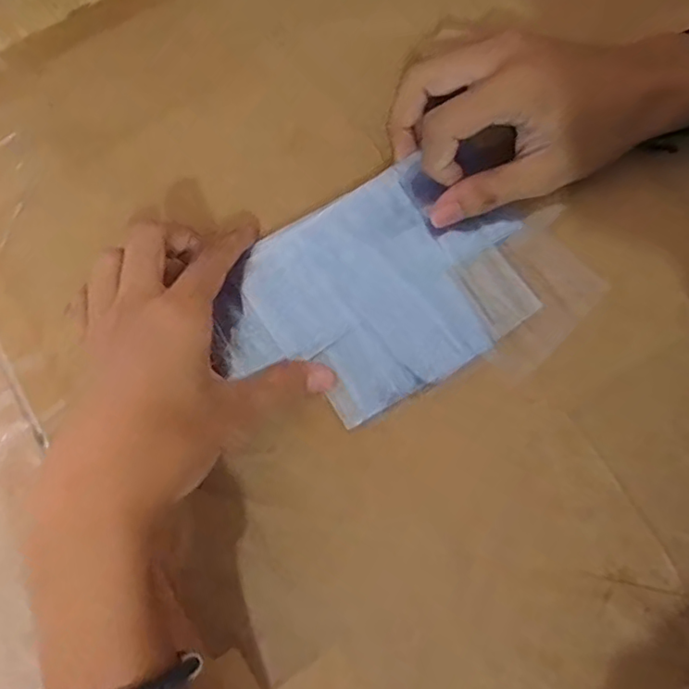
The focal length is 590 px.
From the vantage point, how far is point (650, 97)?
29.2cm

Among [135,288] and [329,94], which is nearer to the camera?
[135,288]

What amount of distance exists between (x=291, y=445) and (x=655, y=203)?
23.6 centimetres

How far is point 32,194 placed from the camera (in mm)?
324

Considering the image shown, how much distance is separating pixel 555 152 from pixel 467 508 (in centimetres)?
18.2

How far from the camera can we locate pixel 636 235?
1.042 ft

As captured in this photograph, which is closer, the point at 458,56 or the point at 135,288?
the point at 135,288

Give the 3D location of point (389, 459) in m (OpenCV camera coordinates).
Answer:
(0.022, 0.057, 0.291)

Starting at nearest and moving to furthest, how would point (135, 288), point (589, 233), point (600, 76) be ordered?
point (135, 288), point (600, 76), point (589, 233)

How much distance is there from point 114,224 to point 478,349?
0.676 feet

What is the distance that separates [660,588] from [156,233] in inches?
11.65

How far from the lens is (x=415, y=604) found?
0.926 ft

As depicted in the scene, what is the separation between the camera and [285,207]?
326 mm

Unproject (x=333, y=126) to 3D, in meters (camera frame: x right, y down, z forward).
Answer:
(-0.006, -0.122, 0.330)

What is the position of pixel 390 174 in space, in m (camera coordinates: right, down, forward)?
(0.025, -0.091, 0.314)

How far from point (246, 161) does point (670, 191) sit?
0.772ft

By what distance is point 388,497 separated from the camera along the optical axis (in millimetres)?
288

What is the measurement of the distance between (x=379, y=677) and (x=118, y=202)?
0.28m

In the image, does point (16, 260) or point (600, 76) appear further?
point (16, 260)

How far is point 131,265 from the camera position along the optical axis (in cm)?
26.4

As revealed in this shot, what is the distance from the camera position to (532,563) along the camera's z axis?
28.7cm

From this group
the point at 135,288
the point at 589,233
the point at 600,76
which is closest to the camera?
the point at 135,288

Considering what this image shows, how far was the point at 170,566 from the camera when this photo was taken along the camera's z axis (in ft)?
0.91
